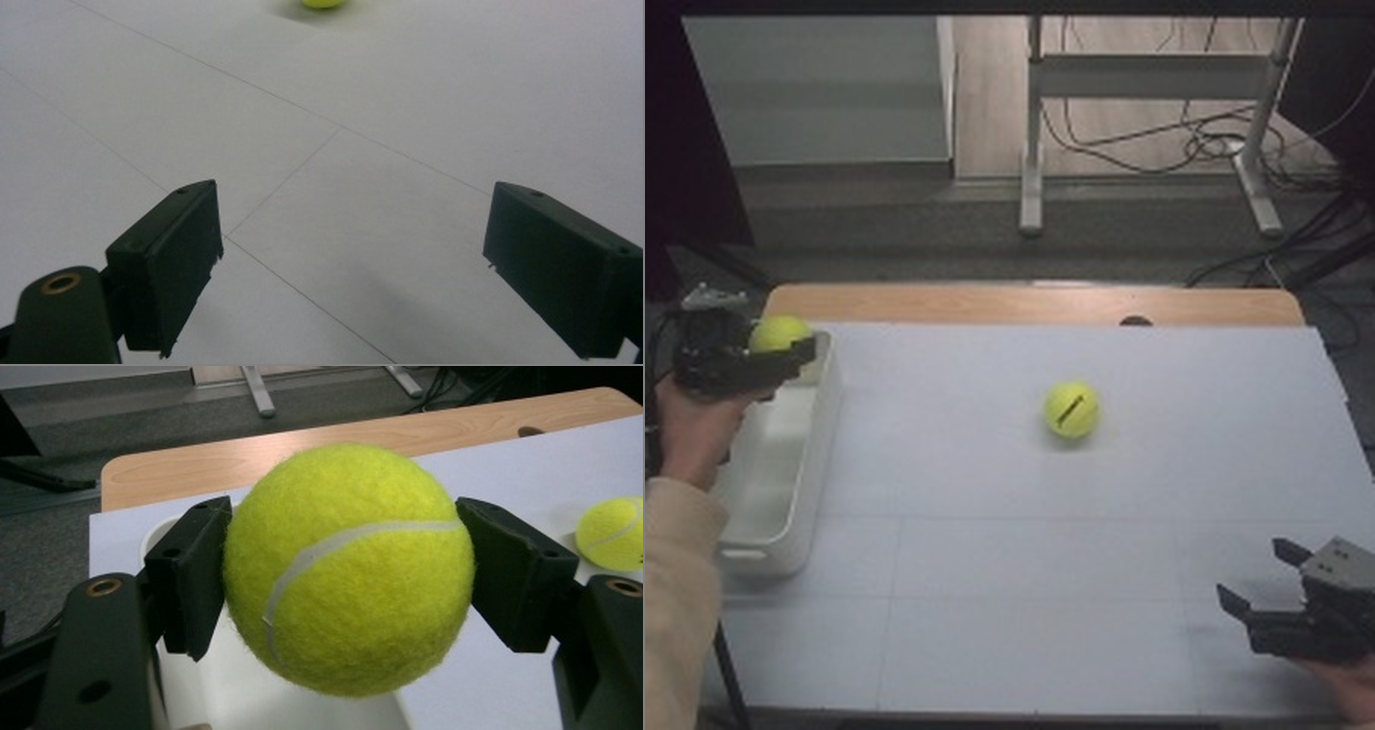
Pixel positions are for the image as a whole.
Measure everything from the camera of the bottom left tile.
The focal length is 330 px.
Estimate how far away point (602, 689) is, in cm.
5.9
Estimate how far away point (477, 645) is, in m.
0.257
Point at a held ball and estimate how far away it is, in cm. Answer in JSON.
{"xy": [349, 568], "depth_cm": 7.3}
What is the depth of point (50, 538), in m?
1.044
